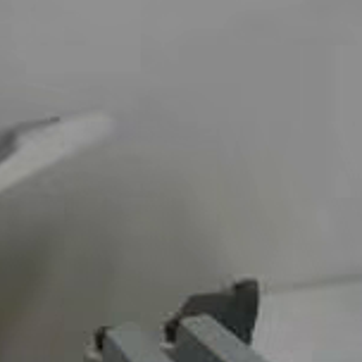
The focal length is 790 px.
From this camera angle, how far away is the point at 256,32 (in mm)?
725

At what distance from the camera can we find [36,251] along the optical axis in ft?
2.865

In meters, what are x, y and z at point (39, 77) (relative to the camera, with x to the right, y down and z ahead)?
(-0.133, -0.103, 0.818)

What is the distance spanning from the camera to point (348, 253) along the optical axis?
0.752 metres

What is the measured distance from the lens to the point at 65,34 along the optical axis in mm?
795

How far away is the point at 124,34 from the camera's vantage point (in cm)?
77.2

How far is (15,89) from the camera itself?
830 mm

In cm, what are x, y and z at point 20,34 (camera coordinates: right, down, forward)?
(-15.1, -14.4, 81.2)

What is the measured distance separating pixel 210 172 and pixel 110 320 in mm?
200

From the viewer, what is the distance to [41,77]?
817 mm

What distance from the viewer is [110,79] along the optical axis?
0.791 m

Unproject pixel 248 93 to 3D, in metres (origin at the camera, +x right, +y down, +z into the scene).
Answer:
(0.065, -0.082, 0.744)

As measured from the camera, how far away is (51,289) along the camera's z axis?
88.0cm
